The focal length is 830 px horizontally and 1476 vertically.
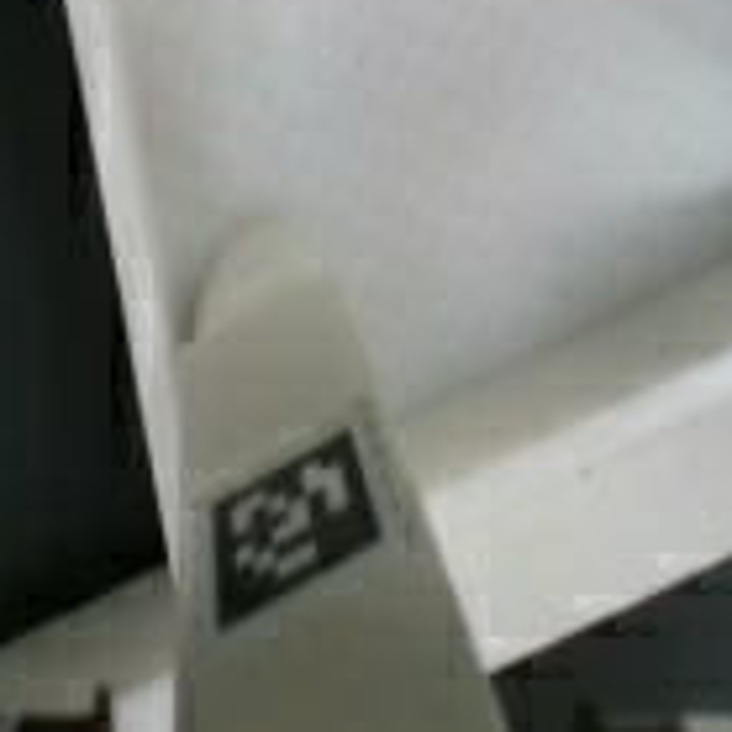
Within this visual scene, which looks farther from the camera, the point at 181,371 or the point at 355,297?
the point at 355,297

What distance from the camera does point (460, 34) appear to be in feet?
0.612

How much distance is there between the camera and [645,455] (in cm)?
18.5

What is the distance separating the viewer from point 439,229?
0.635ft

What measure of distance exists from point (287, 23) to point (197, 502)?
80 millimetres

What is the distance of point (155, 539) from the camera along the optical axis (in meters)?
0.194

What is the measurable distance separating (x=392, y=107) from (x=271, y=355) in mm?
58

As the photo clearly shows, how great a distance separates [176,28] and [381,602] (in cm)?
10.4

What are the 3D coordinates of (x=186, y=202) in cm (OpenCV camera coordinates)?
(-3.9, -2.0, 18.0)

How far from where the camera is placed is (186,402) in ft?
0.461

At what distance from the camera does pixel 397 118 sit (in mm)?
187

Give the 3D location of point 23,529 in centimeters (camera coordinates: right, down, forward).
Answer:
(-7.9, 2.1, 18.7)

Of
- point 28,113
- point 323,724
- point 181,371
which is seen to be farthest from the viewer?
point 28,113

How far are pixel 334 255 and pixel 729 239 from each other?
9.6 centimetres

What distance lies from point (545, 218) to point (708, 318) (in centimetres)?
3.7

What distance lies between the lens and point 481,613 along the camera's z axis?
7.25 inches

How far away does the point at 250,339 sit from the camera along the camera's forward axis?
0.150 m

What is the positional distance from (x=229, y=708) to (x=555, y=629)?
0.372 feet

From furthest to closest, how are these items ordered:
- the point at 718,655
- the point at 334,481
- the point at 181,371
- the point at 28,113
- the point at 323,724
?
the point at 718,655 > the point at 28,113 > the point at 181,371 > the point at 334,481 > the point at 323,724

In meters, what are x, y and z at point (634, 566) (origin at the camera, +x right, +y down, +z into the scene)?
(0.058, 0.024, 0.189)

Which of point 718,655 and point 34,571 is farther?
point 718,655

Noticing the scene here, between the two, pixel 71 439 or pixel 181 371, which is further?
pixel 71 439

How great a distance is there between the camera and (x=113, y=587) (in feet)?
0.638
